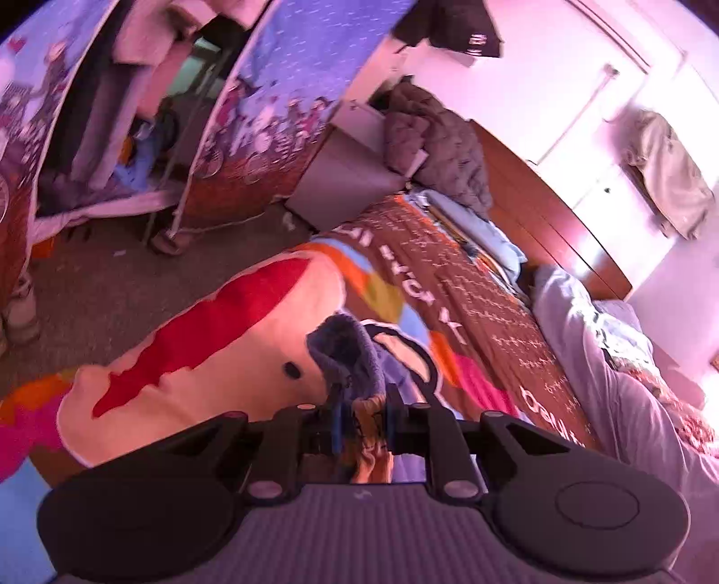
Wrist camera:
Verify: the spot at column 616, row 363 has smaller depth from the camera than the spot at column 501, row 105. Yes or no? yes
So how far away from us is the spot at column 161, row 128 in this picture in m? 0.74 meters
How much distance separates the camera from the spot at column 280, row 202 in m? 1.51 meters
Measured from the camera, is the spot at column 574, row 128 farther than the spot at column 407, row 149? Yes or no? yes
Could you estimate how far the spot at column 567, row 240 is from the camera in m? 1.65 meters
